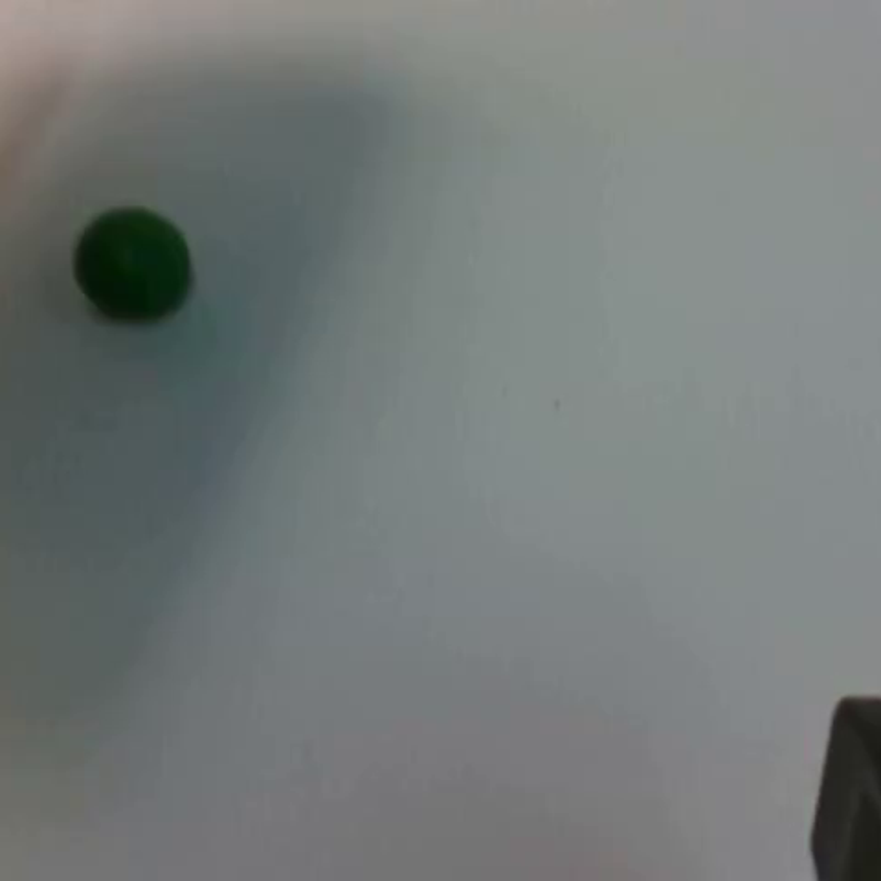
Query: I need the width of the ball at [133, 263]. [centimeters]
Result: 4.3 cm or so.
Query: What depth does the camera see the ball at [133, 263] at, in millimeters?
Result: It's roughly 426 mm from the lens.
